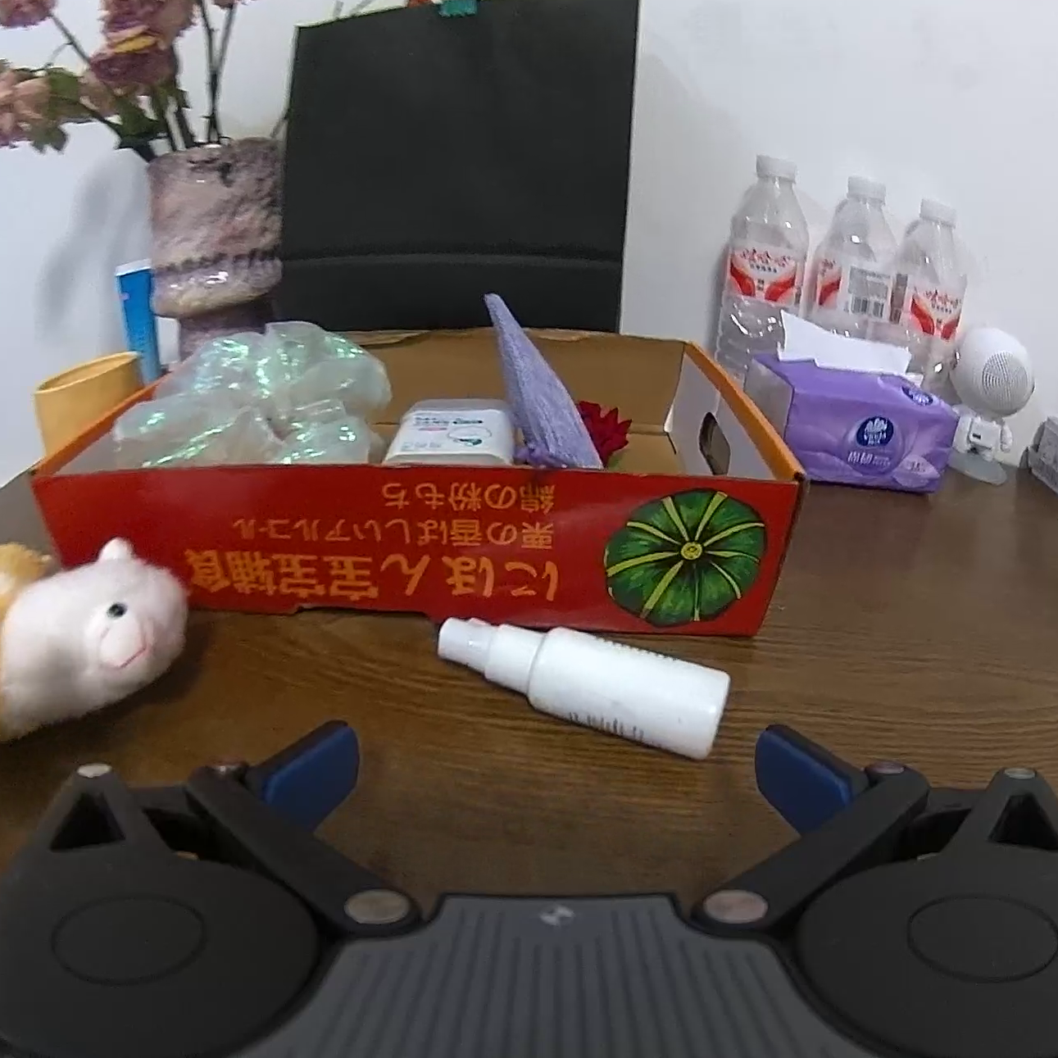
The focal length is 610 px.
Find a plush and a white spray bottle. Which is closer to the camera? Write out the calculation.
Plush: at (58, 639), depth ≈ 15.3 cm
White spray bottle: at (591, 673), depth ≈ 18.5 cm
Comparison: 15.3 < 18.5
Closer to the camera: plush
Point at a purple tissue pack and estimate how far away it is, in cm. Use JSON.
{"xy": [853, 426], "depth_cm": 35.1}
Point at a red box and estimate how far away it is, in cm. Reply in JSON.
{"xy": [411, 557], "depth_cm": 21.7}
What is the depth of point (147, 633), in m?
0.170
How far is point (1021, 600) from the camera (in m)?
0.277
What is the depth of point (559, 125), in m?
0.306
